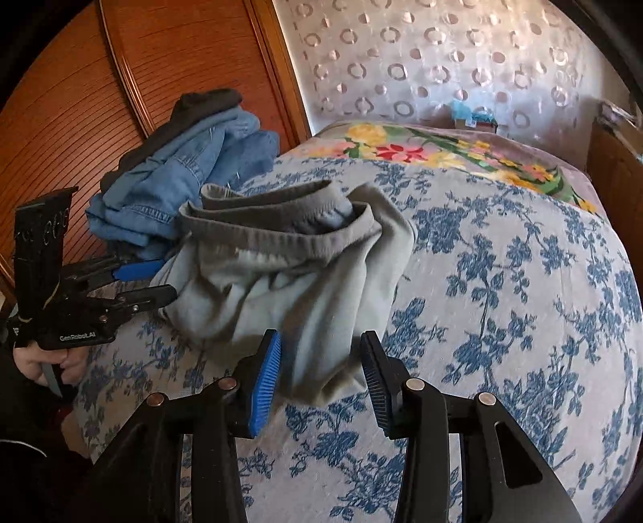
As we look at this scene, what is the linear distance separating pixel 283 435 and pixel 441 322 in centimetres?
11.4

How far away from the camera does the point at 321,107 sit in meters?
1.89

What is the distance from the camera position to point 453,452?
0.09 metres

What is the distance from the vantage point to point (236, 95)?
259 mm

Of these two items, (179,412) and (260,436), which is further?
(260,436)

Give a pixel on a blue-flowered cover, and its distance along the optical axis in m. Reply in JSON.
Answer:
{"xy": [502, 282], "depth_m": 0.142}

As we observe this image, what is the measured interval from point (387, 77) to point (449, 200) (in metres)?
1.90

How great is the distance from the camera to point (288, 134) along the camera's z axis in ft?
3.93

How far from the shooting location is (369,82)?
150.2cm

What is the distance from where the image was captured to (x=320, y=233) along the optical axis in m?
0.14

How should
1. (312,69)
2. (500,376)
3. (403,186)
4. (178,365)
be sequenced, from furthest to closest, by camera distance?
(312,69) > (403,186) > (178,365) > (500,376)

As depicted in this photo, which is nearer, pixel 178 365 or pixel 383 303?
pixel 383 303

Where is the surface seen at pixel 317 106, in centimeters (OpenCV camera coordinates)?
(-2.4, -153.2, 189.7)

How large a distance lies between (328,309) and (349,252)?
0.03 metres

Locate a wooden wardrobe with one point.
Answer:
[80,101]

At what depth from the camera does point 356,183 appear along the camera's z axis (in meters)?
0.26

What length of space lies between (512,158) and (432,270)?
106.2 cm

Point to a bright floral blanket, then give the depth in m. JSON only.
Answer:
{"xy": [442, 149], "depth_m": 0.859}

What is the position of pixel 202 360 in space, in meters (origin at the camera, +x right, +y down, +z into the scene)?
(-0.085, 0.062, 0.158)

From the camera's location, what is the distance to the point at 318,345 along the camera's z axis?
4.65 inches
